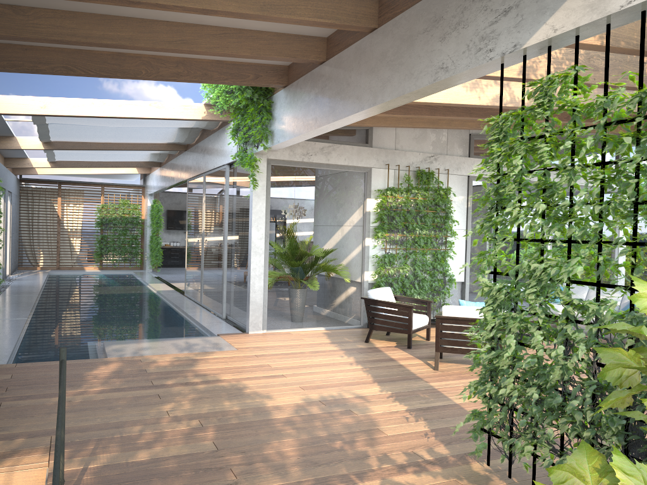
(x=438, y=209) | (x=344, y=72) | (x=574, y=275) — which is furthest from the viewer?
(x=438, y=209)

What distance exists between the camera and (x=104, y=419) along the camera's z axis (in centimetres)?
453

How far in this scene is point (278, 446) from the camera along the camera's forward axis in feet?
13.3

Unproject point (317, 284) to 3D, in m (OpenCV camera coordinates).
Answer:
(-0.10, 0.67, 8.94)

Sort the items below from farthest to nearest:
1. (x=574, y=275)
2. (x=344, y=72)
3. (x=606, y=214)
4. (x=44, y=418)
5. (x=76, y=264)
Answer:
(x=76, y=264)
(x=344, y=72)
(x=44, y=418)
(x=574, y=275)
(x=606, y=214)

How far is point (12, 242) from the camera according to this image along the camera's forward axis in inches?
671

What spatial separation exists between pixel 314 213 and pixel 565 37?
594 centimetres

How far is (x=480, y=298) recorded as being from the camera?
10288 millimetres

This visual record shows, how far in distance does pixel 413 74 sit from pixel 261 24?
76.3 inches

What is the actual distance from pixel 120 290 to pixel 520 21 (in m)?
12.9

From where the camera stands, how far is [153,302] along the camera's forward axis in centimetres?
1224

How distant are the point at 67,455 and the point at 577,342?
333 cm

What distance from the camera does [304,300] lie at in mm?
8853

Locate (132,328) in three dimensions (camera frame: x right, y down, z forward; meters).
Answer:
(-3.09, 1.39, 9.06)

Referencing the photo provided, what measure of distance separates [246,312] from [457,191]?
14.0ft

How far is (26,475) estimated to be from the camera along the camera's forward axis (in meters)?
3.63

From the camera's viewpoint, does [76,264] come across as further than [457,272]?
Yes

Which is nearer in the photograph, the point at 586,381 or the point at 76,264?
the point at 586,381

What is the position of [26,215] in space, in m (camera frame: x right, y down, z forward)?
(-10.42, -0.94, 19.67)

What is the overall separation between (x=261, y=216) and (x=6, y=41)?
12.9 feet

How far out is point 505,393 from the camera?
334 centimetres

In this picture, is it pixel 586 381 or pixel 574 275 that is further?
pixel 574 275

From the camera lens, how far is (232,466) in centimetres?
369
